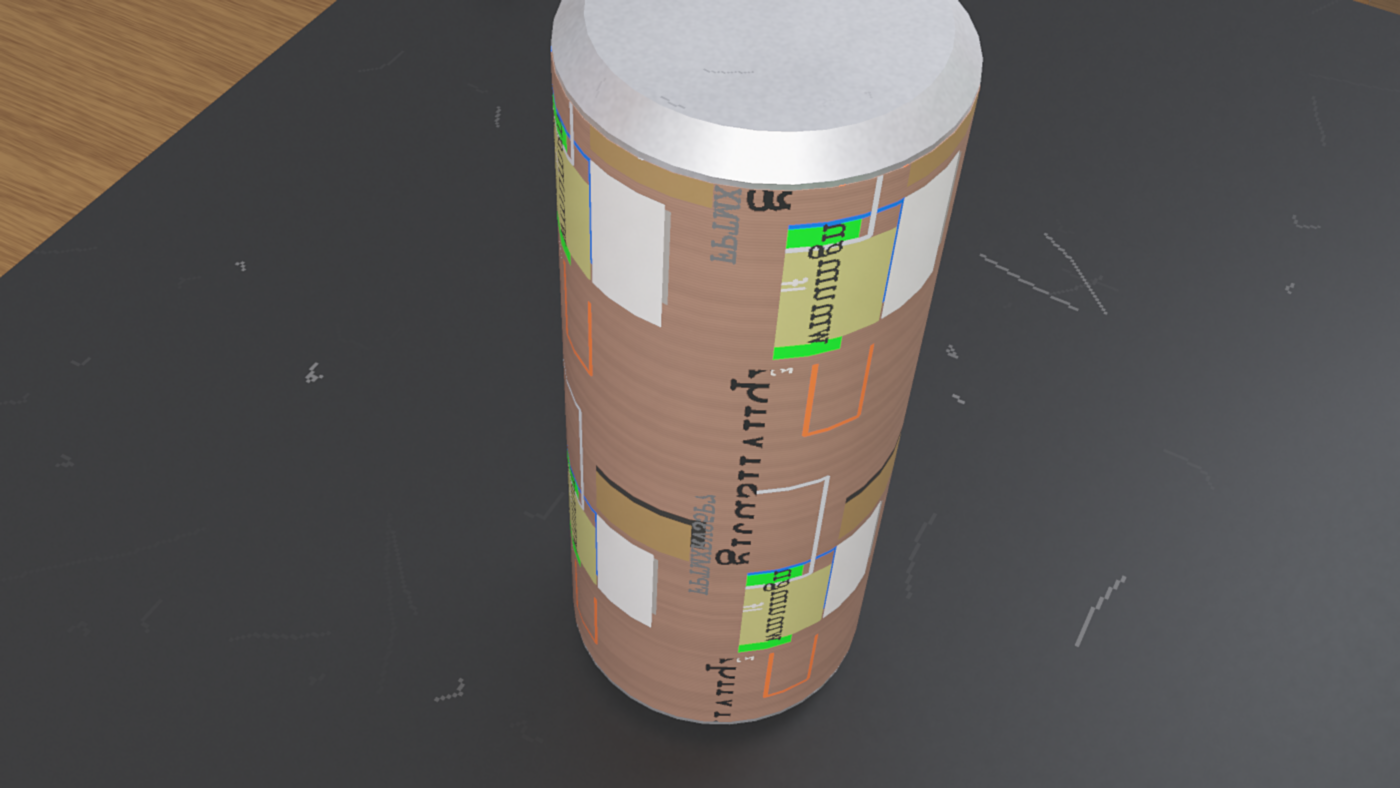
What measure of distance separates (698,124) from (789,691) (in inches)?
4.90

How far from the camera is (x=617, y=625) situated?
25.2 cm

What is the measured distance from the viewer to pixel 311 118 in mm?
371

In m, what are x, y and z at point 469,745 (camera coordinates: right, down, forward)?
(-0.040, 0.062, 0.264)

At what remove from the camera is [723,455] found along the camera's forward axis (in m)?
0.21

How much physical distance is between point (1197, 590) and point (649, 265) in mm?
158

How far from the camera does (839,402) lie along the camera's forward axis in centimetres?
20.2

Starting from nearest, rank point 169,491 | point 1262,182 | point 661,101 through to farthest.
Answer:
point 661,101
point 169,491
point 1262,182

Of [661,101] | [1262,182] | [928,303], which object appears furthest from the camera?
[1262,182]

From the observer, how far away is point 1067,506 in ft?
1.00

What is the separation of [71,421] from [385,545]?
2.88 inches

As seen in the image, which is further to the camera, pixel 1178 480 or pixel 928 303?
pixel 1178 480

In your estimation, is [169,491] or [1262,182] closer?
[169,491]

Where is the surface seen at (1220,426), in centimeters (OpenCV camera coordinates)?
(11.0, 0.7, 31.9)

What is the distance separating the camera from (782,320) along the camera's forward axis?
0.19 m

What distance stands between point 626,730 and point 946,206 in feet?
0.40

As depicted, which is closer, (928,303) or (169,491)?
(928,303)

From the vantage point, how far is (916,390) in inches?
12.68

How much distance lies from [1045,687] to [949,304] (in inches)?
3.82

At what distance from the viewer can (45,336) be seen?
322 mm

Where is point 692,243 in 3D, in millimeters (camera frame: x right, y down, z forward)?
(-1, -18, 178)

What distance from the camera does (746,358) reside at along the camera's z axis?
0.19 metres

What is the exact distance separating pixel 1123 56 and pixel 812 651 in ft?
0.72
